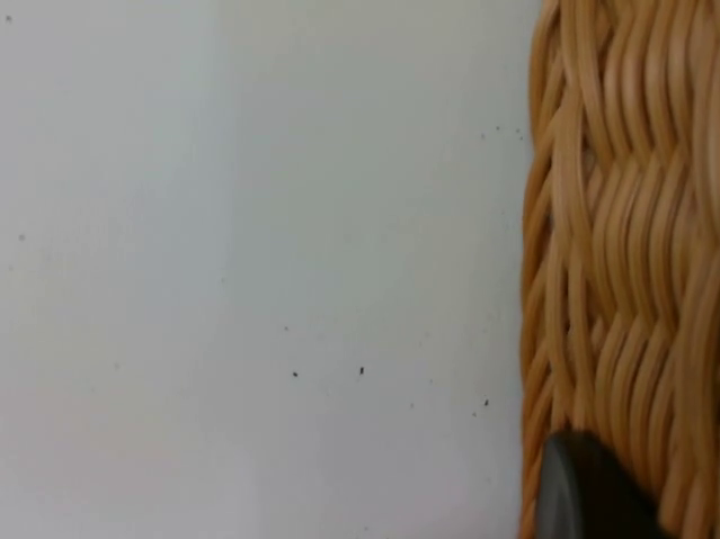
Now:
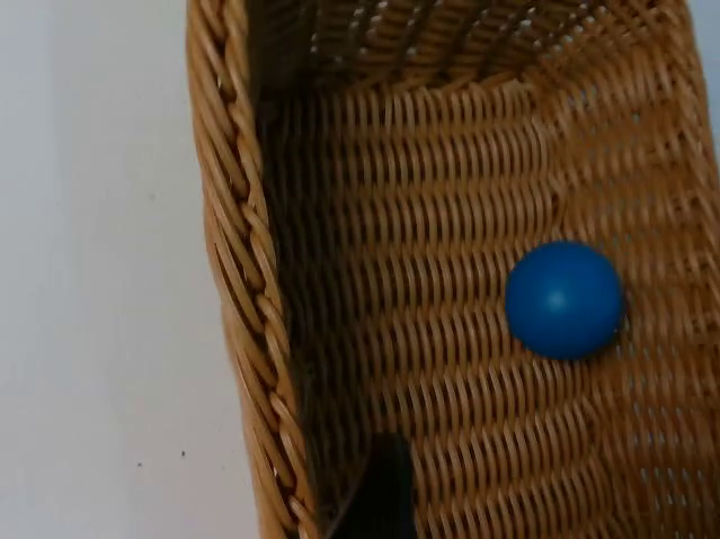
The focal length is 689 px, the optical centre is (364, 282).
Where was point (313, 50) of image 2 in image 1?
out of view
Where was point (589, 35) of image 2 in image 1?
out of view
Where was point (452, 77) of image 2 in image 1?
out of view
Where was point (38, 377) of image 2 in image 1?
[149, 206]
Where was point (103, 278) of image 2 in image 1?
[277, 60]
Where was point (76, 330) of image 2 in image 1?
[220, 139]
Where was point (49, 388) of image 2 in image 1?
[162, 229]
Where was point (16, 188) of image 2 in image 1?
out of view
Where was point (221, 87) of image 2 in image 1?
out of view
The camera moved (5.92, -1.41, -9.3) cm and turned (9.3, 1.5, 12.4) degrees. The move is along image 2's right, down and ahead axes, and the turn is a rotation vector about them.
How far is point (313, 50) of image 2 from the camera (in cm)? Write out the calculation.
Same point in image 1: out of view, so can't triangulate
Estimated depth ≈ 24.2 cm
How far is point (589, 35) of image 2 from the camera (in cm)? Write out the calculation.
Same point in image 1: out of view, so can't triangulate
Estimated depth ≈ 27.5 cm
